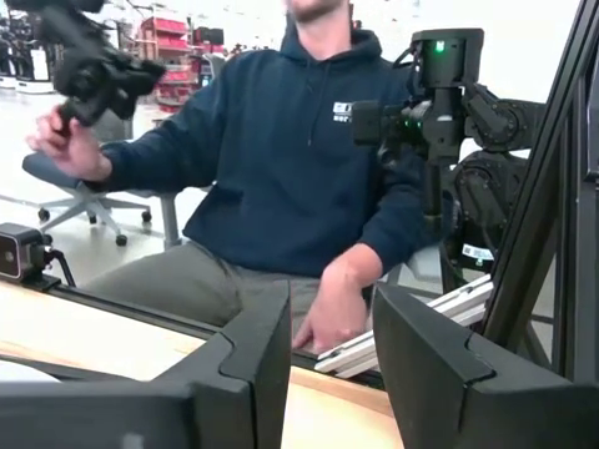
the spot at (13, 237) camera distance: 38.6 cm
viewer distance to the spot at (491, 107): 42.6 cm
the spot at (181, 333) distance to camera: 38.6 cm
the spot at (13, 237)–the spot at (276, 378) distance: 41.3 cm
